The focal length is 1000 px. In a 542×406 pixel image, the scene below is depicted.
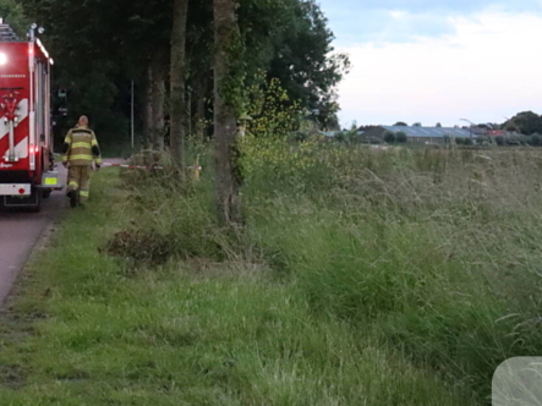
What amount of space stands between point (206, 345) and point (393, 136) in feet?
41.8

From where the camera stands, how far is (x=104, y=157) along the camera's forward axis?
5454 centimetres

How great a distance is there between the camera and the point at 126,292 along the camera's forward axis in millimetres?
9469

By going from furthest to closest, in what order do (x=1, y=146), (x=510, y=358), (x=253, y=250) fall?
(x=1, y=146) → (x=253, y=250) → (x=510, y=358)

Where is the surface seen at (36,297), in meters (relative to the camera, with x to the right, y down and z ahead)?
(-2.29, 0.93, 9.61)

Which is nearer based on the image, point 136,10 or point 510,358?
point 510,358

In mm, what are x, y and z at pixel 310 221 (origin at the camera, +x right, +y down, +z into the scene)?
(407, 198, 10820)

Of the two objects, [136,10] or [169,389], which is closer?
[169,389]

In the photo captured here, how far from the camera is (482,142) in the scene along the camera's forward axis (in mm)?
11867

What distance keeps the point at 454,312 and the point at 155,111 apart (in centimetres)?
2183

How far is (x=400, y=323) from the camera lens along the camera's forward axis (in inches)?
289

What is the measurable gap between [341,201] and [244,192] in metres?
2.73

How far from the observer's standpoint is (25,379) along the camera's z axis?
259 inches

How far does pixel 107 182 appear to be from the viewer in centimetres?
2844

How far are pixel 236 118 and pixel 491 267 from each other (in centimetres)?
614

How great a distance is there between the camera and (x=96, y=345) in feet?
24.4

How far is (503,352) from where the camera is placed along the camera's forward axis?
19.7 ft

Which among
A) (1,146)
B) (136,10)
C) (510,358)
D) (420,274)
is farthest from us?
(136,10)

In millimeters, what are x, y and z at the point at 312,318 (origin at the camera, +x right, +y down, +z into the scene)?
(312, 893, 7917)

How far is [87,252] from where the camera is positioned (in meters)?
12.4

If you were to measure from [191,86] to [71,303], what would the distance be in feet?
79.6

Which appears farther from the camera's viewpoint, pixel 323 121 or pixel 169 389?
pixel 323 121

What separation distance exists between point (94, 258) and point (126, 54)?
15.0 m
